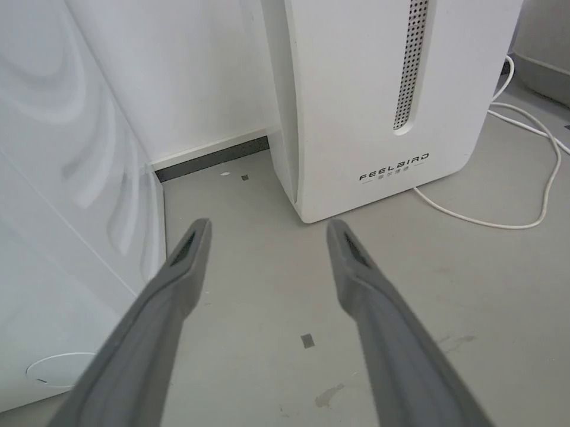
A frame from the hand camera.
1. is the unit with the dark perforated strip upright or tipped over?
It's standing upright on the floor.
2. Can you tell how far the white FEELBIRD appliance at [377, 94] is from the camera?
Maybe 43 centimetres.
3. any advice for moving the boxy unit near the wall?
Keep it upright, hold it by its sides, and mind the cord on the floor.
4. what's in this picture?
A gripper's two grey fingers point over a grey floor toward a white appliance with a white cord by a wall, with a glossy white surface on the left.
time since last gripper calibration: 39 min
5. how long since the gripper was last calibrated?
39 minutes
